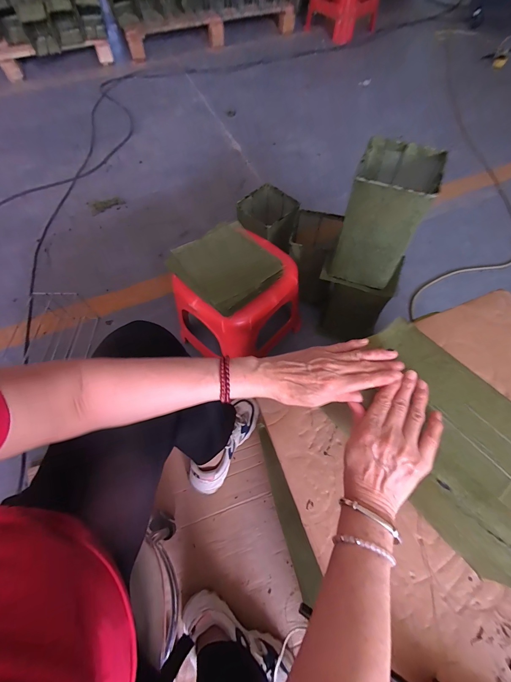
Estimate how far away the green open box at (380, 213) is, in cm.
62.7
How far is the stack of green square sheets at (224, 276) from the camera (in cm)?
65.4
